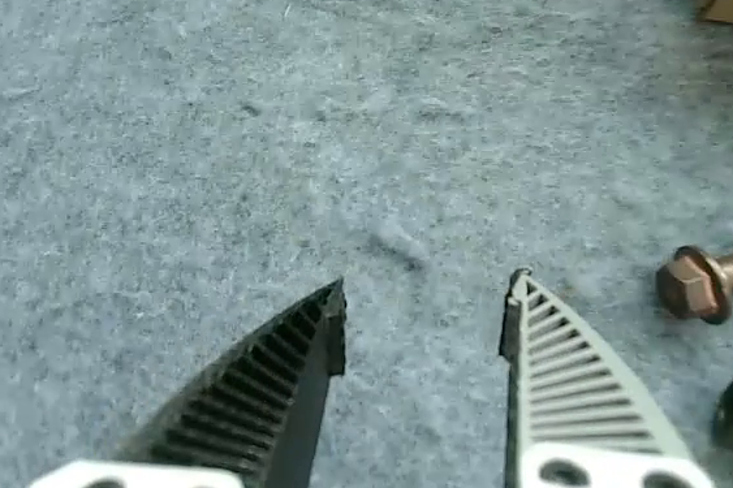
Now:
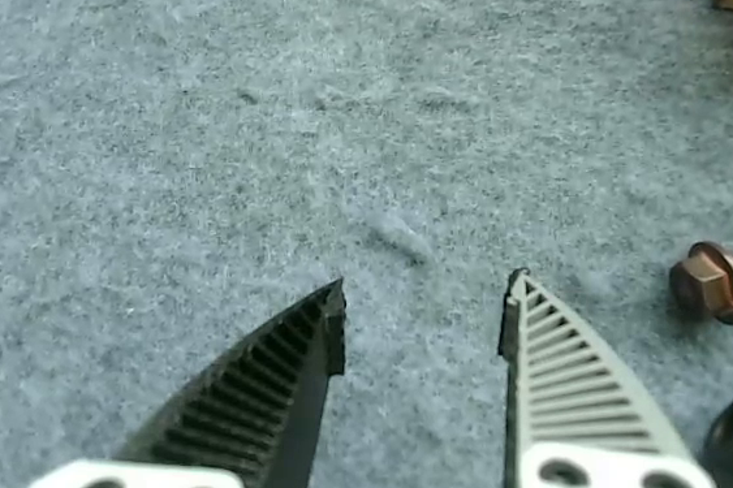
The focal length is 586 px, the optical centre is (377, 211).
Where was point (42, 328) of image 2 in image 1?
[55, 332]
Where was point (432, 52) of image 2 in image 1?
[428, 65]
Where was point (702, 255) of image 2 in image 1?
[686, 259]
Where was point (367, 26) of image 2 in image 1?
[365, 40]
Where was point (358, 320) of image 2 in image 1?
[359, 323]
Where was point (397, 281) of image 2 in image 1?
[396, 285]
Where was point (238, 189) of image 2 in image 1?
[243, 197]
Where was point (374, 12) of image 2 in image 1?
[371, 26]
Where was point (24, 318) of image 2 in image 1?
[37, 323]
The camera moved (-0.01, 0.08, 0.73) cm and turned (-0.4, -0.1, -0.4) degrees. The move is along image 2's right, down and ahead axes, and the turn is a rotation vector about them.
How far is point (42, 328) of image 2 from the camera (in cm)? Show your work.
Match in image 1: (55, 332)
Lens distortion: small
Without the rotation = (55, 332) rotated by (0.4, 0.1, 0.4) degrees = (56, 325)
Parallax in x = 56 - 42 = 14 px
Pixels from centre = 56 - 377 = -321 px
Depth = (focal length * move right - pixels from centre * move ahead) / parallax = (586 * (-0.01) - (-321) * 0.73) / 14 = (-5.86 - (-234.33)) / 14 = 228.47 / 14 = 16.3 cm
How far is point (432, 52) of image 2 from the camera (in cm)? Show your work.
Match in image 1: (428, 65)
Lens distortion: small
Without the rotation = (428, 65) rotated by (0.4, 0.1, 0.4) degrees = (430, 61)
Parallax in y = 61 - 52 = 9 px, too small to triangulate
Depth ≈ 18.3 cm
